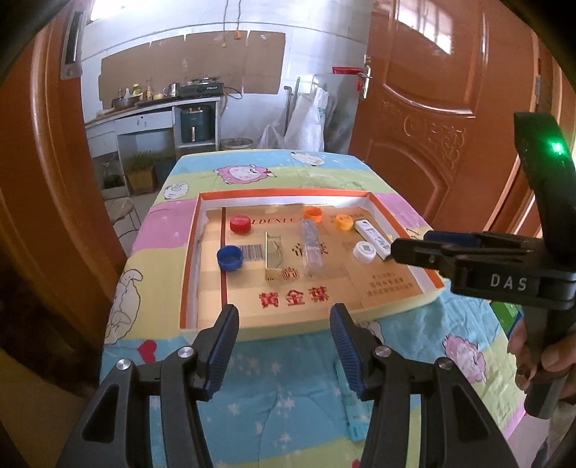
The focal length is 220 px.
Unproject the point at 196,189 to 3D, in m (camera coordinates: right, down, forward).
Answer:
(-0.171, -0.118, 0.389)

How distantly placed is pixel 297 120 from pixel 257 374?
62.67 inches

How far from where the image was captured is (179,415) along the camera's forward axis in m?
0.045

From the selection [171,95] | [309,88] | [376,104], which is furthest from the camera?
[309,88]

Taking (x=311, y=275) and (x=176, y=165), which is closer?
(x=311, y=275)

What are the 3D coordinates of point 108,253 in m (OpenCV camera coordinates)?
(-0.214, 0.002, 0.203)

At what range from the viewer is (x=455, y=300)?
24.9cm

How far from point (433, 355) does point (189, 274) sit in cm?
28.6

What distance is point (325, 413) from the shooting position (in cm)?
15.0

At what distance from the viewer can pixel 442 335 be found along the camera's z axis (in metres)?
0.205

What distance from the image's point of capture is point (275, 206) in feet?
1.168

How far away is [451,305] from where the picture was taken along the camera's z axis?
0.242 metres

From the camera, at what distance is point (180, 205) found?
1.127 feet

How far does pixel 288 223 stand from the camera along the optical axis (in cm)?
32.5

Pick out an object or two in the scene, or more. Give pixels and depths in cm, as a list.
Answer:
- tray (191,259): 23.4 cm

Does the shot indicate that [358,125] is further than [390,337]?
Yes

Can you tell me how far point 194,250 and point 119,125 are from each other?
168.6 cm

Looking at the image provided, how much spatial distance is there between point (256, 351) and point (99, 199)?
0.245 m
